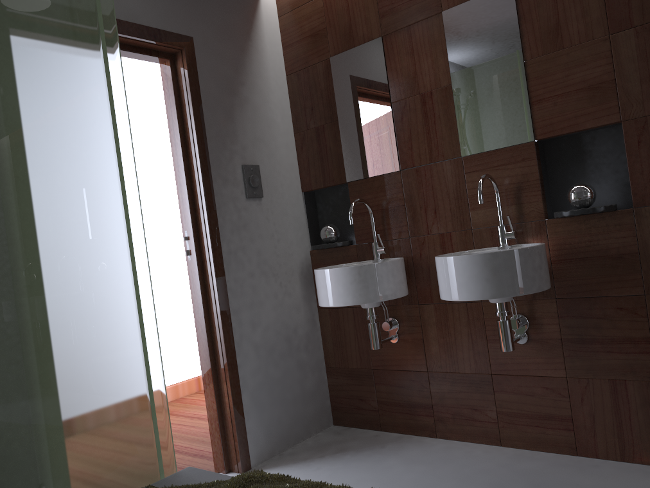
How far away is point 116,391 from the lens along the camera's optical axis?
1360 mm

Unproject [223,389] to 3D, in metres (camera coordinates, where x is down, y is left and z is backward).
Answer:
(0.66, 0.46, -2.60)

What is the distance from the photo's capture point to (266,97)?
2951 mm

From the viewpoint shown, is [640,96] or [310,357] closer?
[640,96]

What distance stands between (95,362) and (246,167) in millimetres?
1590

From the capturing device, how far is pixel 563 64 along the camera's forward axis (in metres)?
2.19

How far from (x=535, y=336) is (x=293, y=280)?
1.22 meters

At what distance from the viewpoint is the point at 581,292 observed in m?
2.21

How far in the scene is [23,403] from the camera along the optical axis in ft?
3.93

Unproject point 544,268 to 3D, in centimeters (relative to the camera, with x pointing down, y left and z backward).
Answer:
(9, -80, -208)

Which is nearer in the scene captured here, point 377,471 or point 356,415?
point 377,471

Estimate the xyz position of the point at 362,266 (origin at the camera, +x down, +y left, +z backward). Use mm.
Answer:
(95, -159, -2415)

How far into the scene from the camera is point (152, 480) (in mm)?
1408

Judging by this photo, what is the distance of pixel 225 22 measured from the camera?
2781 mm

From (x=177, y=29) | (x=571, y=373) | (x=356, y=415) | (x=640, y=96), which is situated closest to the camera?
(x=640, y=96)

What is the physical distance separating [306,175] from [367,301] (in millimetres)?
926

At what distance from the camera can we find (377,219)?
2784 mm

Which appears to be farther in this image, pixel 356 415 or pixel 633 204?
pixel 356 415

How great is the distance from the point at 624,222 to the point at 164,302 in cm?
314

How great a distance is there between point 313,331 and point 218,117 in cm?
120

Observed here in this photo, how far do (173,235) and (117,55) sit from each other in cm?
295

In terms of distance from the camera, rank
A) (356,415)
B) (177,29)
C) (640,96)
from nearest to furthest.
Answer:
(640,96) < (177,29) < (356,415)

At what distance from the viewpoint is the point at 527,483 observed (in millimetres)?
2101
